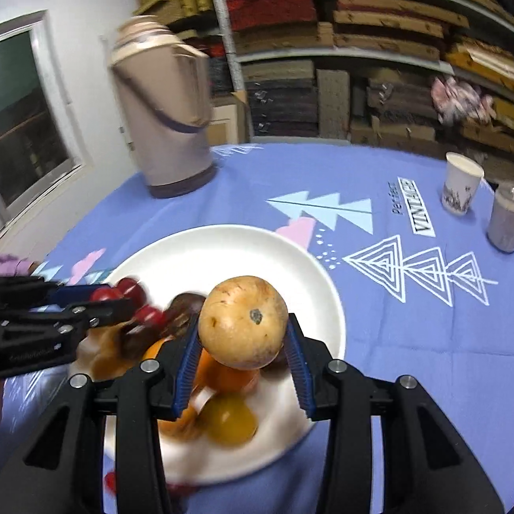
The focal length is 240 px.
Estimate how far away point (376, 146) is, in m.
1.007
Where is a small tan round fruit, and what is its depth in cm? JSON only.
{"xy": [242, 320], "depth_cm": 9.7}
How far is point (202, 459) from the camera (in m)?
0.127
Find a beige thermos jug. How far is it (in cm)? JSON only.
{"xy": [161, 75], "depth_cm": 30.5}
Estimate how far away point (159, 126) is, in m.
0.355
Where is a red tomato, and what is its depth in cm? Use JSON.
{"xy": [128, 286], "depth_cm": 22.4}
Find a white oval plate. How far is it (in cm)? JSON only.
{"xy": [194, 259], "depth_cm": 28.2}
